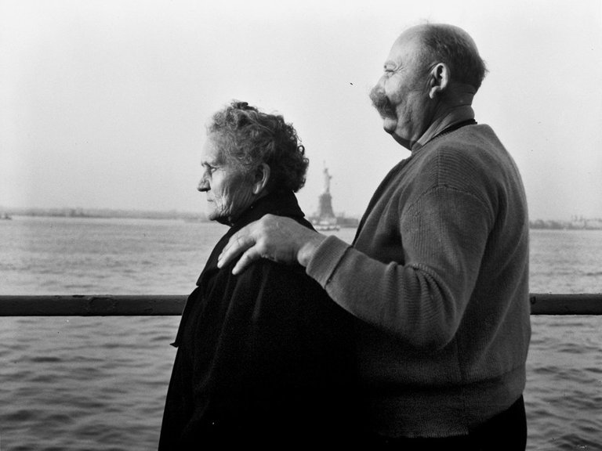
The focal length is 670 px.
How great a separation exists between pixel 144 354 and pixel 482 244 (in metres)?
7.46

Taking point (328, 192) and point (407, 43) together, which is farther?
point (328, 192)

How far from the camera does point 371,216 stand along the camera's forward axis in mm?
1420

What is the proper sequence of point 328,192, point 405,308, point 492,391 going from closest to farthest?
point 405,308 < point 492,391 < point 328,192

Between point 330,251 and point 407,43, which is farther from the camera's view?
point 407,43

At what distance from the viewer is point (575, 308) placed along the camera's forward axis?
2.22 m

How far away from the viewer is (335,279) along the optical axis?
47.8 inches

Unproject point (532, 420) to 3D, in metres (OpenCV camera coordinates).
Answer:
(1.87, 1.58, 5.36)

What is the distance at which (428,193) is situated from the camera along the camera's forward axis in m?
1.24

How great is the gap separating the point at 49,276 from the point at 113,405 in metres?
28.1

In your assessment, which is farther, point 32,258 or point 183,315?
point 32,258

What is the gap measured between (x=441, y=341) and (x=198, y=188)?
28.8 inches

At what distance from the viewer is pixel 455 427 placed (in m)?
1.35

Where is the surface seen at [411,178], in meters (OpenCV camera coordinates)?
(0.22, -0.09, 1.32)

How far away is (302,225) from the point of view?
1.41 metres

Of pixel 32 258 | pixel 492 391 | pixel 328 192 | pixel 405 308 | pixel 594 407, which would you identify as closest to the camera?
pixel 405 308

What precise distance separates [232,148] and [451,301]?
0.65 m

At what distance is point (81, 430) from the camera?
421cm

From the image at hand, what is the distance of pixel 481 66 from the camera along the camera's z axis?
4.94 ft

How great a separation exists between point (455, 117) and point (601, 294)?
45.8 inches

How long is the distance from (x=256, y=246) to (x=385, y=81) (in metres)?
0.49

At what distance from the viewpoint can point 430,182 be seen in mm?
1246

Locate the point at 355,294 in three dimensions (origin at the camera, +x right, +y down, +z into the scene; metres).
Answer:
(0.10, 0.12, 1.20)
